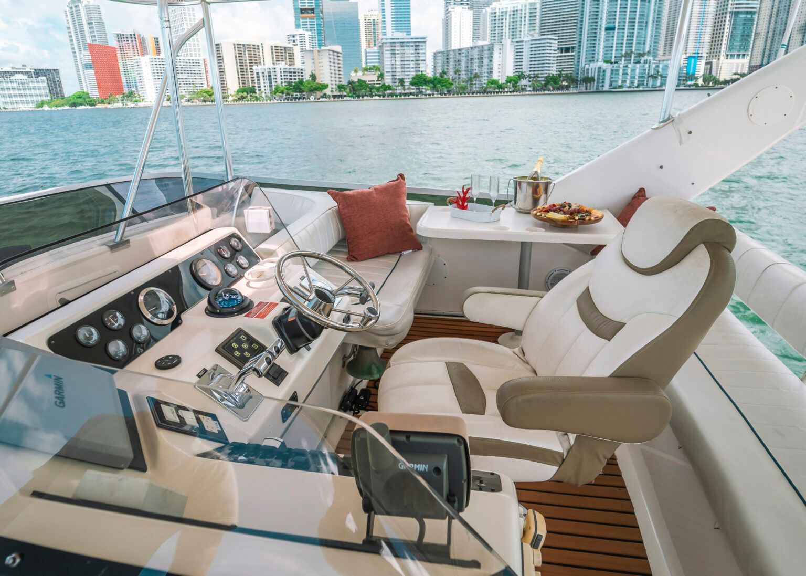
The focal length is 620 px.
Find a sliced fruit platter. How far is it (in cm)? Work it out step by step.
Position in the image: (568, 215)
Edges: (532, 213), (604, 216)
Apparent span = √((604 − 532)² + (216 − 213)²) = 72 px
Physical span ≈ 30.0 cm
Distance from the camera = focal length × physical span ÷ apparent span = 620 × 30.0 ÷ 72 = 258.3 cm
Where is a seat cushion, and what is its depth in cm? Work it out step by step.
Position in the image: (472, 391)
Edges: (401, 349), (555, 467)
Apparent span = √((555 − 401)² + (467 − 349)²) = 194 px
Physical span ≈ 56.5 cm
Distance from the camera = focal length × physical span ÷ apparent span = 620 × 56.5 ÷ 194 = 180.6 cm
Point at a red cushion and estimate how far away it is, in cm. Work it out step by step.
Position in the image: (377, 220)
Edges: (354, 190), (398, 251)
Apparent span = √((398 − 354)² + (251 − 190)²) = 75 px
Physical span ≈ 36.4 cm
Distance from the camera = focal length × physical span ÷ apparent span = 620 × 36.4 ÷ 75 = 300.9 cm
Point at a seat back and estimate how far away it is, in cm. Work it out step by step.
Position in the image: (637, 297)
Edges: (538, 373), (731, 228)
Apparent span = √((731 − 538)² + (373 − 228)²) = 241 px
Physical span ≈ 63.1 cm
Distance from the camera = focal length × physical span ÷ apparent span = 620 × 63.1 ÷ 241 = 162.3 cm
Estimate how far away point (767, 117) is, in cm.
283.7
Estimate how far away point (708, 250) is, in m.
1.519
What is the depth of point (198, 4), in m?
2.680
